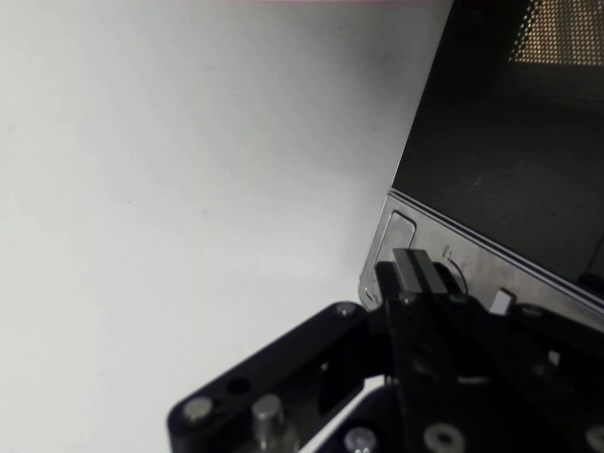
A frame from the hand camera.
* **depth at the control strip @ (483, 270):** 199 millimetres.
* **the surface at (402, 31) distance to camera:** 254 millimetres.
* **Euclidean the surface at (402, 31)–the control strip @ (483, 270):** 150 millimetres.
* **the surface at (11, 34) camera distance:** 198 millimetres.
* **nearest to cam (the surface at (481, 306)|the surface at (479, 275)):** The surface at (481, 306).
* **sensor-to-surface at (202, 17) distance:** 219 millimetres.
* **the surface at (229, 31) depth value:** 225 millimetres.
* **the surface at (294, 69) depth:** 242 millimetres.
